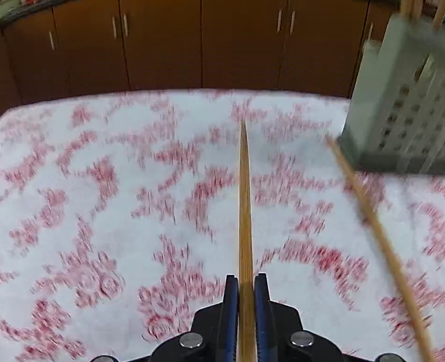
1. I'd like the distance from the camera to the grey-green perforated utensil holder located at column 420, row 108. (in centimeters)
about 19.2 centimeters
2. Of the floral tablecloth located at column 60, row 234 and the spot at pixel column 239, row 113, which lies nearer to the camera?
the floral tablecloth located at column 60, row 234
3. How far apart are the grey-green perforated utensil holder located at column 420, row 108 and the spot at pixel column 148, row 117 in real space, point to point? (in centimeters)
about 26.4 centimeters
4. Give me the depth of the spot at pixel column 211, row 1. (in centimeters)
about 110.6 centimeters
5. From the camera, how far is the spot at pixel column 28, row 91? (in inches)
about 54.4 inches
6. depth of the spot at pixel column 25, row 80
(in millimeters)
about 1335 millimeters
